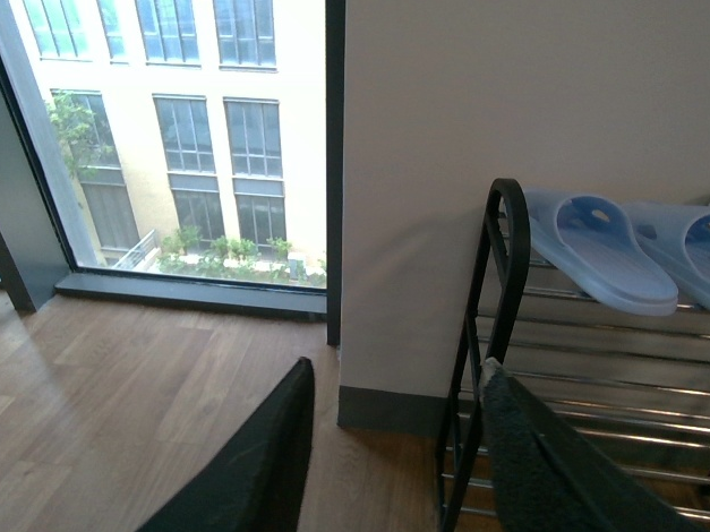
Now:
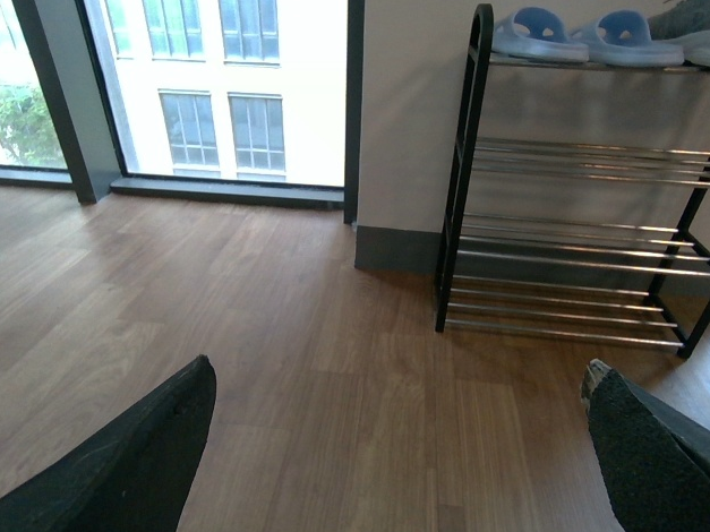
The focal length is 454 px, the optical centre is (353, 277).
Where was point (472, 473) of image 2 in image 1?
hidden
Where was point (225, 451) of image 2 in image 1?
hidden
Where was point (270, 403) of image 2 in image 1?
hidden
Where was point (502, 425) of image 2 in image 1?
hidden
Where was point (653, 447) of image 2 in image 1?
on the gripper
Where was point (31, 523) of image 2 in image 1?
on the gripper
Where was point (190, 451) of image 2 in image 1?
on the gripper
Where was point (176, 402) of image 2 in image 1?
on the gripper
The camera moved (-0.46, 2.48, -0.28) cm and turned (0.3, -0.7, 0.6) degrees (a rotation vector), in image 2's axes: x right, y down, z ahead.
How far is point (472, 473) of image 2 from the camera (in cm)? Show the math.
Match in image 1: hidden, so can't triangulate
Depth by eye ≈ 66.1 cm
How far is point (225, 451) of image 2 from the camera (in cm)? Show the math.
Match in image 1: hidden, so can't triangulate
Depth by eye ≈ 69.3 cm
